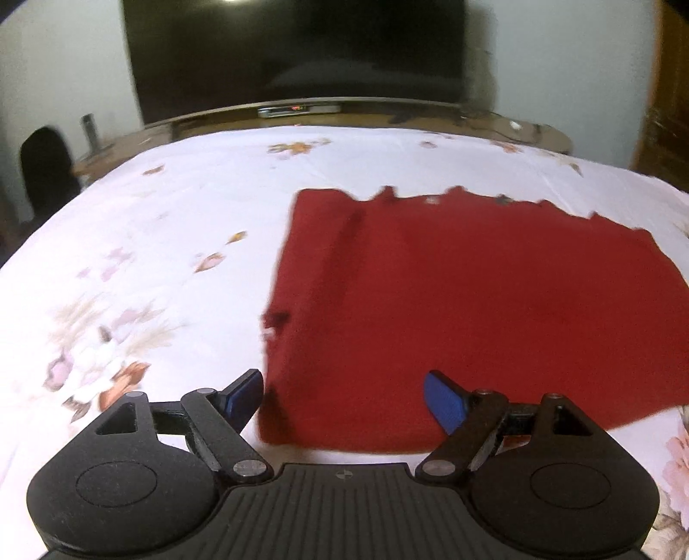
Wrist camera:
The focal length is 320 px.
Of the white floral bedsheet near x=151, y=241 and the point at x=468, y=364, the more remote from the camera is the white floral bedsheet near x=151, y=241.
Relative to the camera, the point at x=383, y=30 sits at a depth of 72.2 centimeters.
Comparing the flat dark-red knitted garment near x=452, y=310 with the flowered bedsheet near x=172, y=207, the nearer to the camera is the flat dark-red knitted garment.
